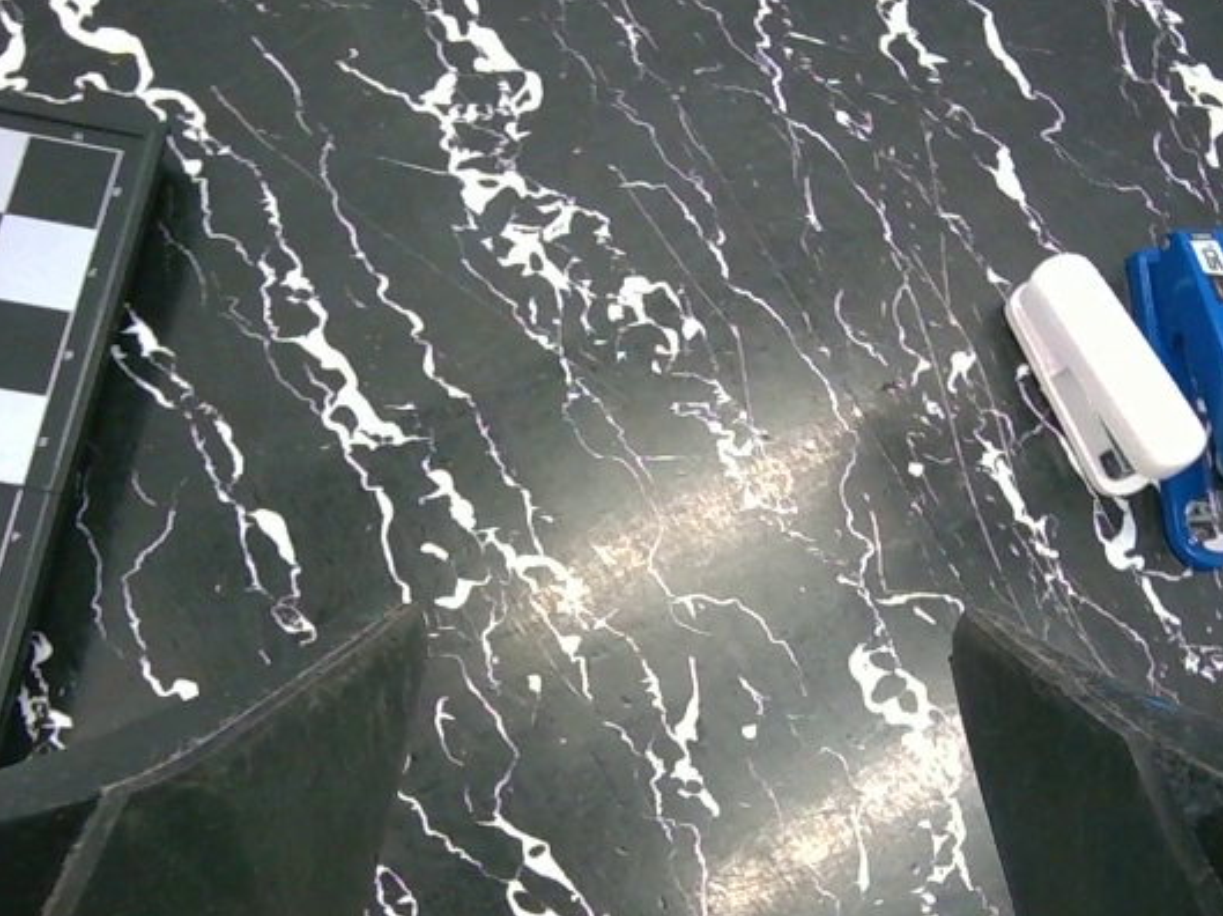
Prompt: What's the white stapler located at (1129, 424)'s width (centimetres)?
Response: 4.8 centimetres

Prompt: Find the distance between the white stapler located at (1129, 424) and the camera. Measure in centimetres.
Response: 37.1 centimetres

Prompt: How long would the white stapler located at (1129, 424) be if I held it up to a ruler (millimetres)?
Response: 101 millimetres

